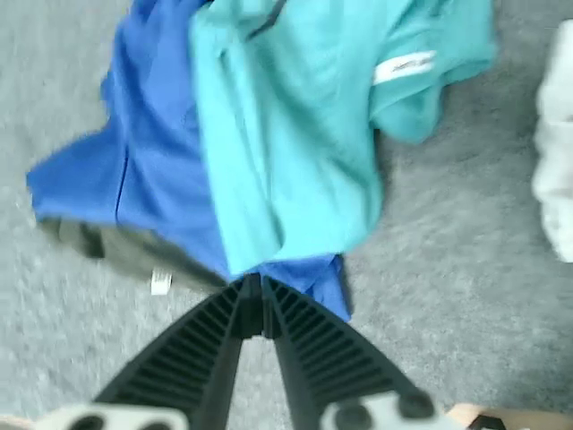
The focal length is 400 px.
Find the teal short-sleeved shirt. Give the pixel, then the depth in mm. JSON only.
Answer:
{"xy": [295, 134], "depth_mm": 200}

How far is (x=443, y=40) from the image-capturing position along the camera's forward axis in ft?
0.66

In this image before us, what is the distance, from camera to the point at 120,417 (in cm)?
7.2

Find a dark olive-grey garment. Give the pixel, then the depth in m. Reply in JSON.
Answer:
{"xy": [108, 246], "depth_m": 0.271}

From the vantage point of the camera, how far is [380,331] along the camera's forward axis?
26.5 centimetres

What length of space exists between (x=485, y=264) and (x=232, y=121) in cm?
17.4

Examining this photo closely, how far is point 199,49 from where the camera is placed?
0.17 m

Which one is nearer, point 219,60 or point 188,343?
point 188,343

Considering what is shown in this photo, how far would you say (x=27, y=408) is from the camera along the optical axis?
1.120 ft

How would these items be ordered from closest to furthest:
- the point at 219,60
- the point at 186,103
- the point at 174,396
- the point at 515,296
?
1. the point at 174,396
2. the point at 219,60
3. the point at 186,103
4. the point at 515,296

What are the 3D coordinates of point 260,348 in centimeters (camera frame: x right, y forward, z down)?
(-1.8, 28.7, 9.4)

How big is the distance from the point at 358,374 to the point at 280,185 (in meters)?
0.13

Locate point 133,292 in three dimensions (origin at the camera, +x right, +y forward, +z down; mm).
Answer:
(-115, 308, 58)

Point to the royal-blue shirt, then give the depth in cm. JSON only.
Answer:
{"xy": [153, 179], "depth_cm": 22.0}

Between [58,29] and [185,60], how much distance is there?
0.580 ft

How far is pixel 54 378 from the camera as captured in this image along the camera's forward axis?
13.06 inches

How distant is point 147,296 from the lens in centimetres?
30.5

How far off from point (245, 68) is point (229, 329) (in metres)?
0.11

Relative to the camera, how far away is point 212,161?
0.19m

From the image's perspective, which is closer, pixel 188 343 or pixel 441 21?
pixel 188 343
